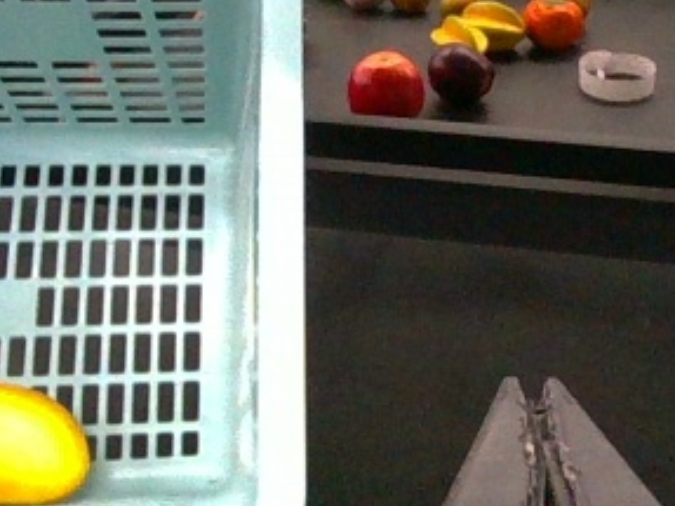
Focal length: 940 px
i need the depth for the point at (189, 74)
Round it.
0.50m
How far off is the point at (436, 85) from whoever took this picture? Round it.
1.15m
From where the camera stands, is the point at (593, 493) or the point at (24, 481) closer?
the point at (593, 493)
